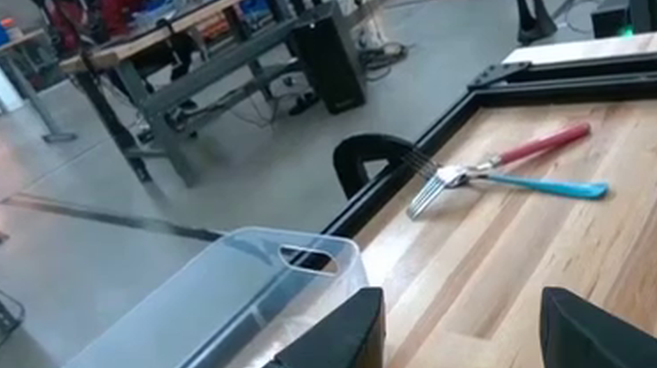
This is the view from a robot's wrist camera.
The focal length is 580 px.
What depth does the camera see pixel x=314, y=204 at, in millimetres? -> Roughly 2745 millimetres.
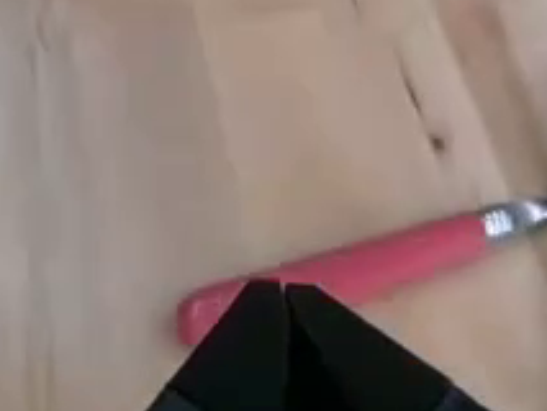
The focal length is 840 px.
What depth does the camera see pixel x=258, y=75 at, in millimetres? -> Roughly 273 millimetres.
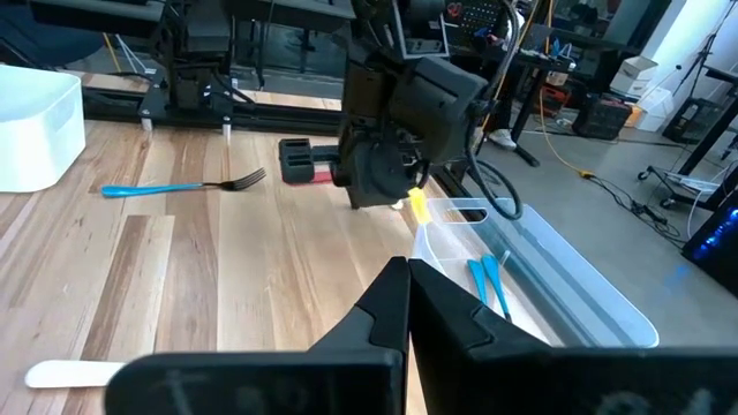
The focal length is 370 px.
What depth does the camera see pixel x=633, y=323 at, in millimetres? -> Roughly 307 millimetres.
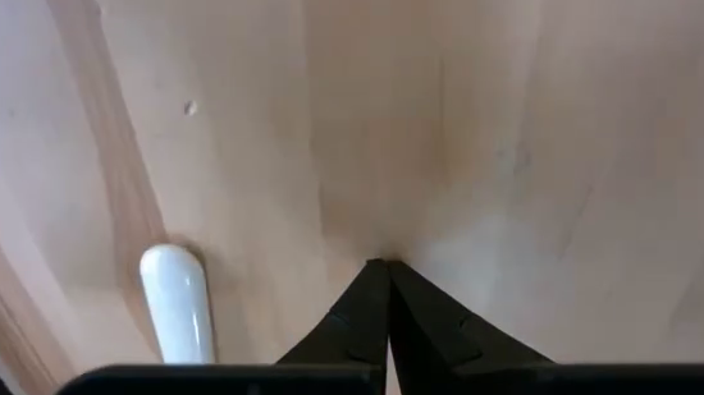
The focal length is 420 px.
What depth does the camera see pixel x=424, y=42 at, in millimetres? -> Roughly 76 millimetres.
